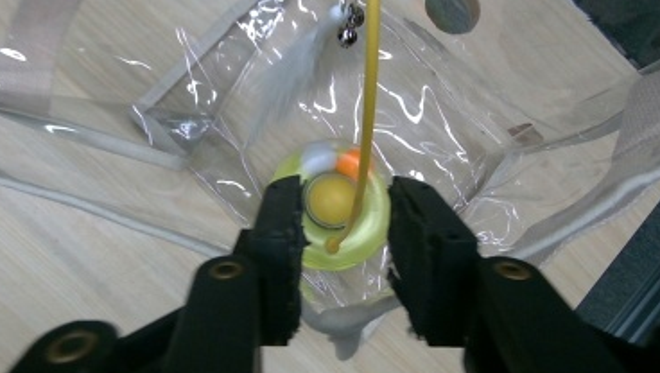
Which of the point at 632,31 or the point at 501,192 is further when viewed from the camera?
the point at 632,31

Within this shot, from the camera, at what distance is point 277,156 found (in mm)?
301

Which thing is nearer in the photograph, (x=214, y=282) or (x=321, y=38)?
(x=214, y=282)

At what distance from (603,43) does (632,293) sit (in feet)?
3.165

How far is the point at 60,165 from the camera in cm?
27.6

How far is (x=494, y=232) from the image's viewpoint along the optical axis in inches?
12.82

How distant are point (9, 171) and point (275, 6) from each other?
0.765 feet

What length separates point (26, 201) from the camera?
272 millimetres

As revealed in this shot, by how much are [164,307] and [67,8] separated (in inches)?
8.04

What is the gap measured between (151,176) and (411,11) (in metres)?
0.248

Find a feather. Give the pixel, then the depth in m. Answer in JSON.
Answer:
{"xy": [293, 78], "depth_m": 0.306}

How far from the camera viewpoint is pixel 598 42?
1.158ft

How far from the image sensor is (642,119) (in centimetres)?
16.5

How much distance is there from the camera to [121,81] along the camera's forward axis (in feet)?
0.939

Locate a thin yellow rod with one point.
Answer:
(368, 78)

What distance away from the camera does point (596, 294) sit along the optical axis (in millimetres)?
1030

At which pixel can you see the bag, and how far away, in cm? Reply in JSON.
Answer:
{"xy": [205, 121], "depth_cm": 29.4}

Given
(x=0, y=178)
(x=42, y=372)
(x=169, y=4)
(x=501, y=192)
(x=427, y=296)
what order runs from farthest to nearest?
(x=501, y=192)
(x=169, y=4)
(x=0, y=178)
(x=427, y=296)
(x=42, y=372)

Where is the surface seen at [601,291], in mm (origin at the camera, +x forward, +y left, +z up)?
(1033, -701, -271)

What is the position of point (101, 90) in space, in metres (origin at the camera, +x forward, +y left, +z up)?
(0.283, 0.172, 0.072)

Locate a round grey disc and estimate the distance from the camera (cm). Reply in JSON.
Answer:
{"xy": [452, 6], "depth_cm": 33.5}
